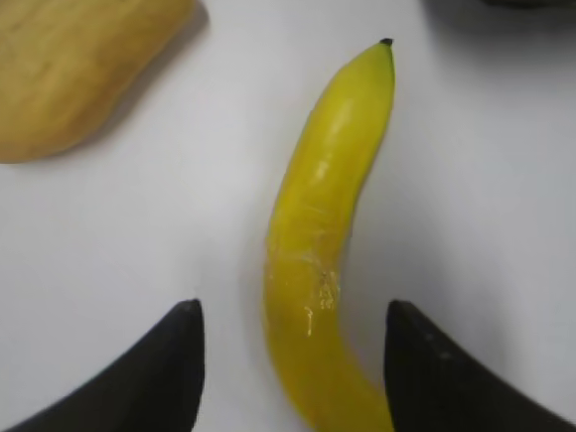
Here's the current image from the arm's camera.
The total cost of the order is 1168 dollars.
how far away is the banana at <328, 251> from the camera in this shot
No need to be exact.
I'd say 175 mm.
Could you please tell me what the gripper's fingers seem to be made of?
They seem to be made of black plastic or rubber.
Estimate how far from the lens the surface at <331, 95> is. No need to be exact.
175 mm or so.
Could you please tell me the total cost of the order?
1168 dollars
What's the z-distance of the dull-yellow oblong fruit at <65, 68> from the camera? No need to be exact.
140 mm from the camera.
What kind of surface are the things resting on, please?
A plain white surface
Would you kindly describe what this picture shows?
A curved yellow banana lies on a plain white surface near two dark gripper fingers, with a tan-yellow rounded object at the top left and part of a dark object at the top right.
